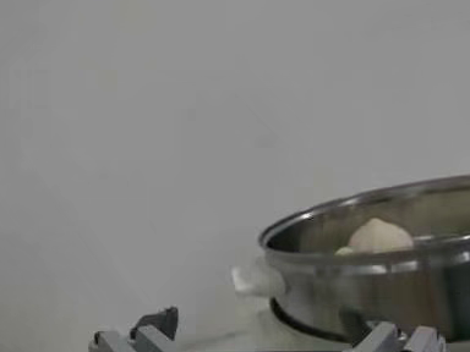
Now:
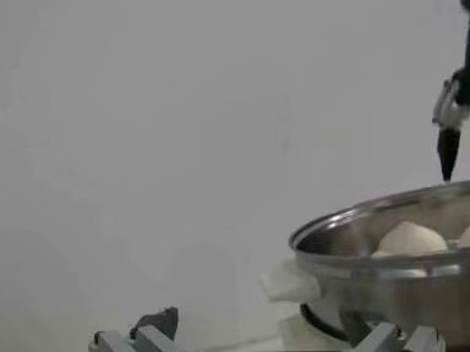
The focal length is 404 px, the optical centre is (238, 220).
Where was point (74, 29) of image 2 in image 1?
[53, 25]
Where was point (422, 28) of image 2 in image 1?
[398, 30]
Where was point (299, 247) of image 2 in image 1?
[269, 245]
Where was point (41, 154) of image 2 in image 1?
[20, 150]
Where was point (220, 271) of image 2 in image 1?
[200, 267]
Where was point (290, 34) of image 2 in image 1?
[269, 34]
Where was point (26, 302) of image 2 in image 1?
[6, 297]
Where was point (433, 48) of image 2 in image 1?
[408, 49]
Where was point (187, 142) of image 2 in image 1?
[167, 139]
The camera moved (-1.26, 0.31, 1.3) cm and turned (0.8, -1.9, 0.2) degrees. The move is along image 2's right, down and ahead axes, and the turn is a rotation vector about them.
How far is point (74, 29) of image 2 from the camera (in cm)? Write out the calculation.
Match in image 1: (53, 25)
Lens distortion: small
Corrected for the turn = (53, 25) rotated by (-0.8, 1.9, -0.2) degrees = (69, 35)
Shift in y = 35 - 29 = 6 px, too small to triangulate
Depth by eye ≈ 63.3 cm
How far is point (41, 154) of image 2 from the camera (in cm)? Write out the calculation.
Match in image 1: (20, 150)
Lens distortion: small
Corrected for the turn = (20, 150) rotated by (-0.8, 1.9, -0.2) degrees = (37, 158)
Shift in x = 37 - 41 = -4 px, too small to triangulate
Depth by eye ≈ 65.5 cm
